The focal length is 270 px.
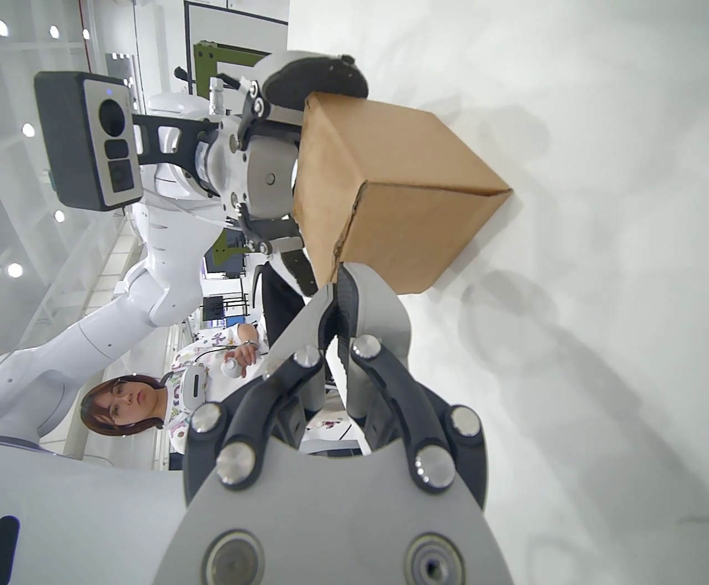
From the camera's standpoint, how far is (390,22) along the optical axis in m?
0.193

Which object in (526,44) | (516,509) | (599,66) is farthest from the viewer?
(516,509)

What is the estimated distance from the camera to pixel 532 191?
117mm

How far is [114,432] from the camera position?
0.741m

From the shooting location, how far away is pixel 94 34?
153.28 inches

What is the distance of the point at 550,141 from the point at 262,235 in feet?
0.555

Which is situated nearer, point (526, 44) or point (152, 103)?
point (526, 44)

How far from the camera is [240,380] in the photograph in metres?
0.851

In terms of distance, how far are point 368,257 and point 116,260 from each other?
21.666 ft

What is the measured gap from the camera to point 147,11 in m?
3.835

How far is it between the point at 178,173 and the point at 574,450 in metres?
0.328

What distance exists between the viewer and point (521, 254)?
125mm

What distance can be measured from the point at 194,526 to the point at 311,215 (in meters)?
0.135

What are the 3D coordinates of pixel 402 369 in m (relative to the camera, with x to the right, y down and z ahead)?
(0.016, 0.028, 0.079)

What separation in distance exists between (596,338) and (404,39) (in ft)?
0.731

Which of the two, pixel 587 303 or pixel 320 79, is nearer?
pixel 587 303

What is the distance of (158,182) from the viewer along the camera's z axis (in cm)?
27.3

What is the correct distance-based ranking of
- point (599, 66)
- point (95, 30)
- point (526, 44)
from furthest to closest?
point (95, 30), point (526, 44), point (599, 66)

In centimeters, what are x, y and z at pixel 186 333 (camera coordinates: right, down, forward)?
(-300.9, 103.8, 475.3)

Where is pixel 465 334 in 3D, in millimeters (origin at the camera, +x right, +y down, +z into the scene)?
(72, 36, 162)

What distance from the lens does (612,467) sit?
0.303ft

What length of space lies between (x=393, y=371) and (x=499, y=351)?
3.70 inches

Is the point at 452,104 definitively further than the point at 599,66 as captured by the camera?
Yes
